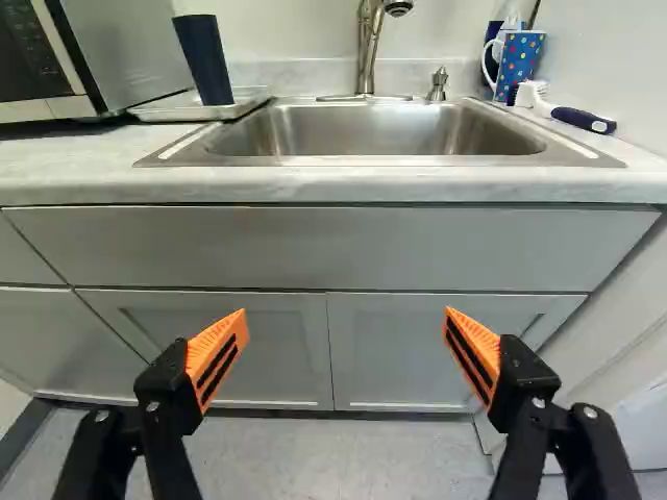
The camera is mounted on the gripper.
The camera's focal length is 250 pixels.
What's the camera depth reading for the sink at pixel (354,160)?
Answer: around 12.6 in
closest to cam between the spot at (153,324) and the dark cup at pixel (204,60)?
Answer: the dark cup at pixel (204,60)
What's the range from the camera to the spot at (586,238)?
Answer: around 13.4 in
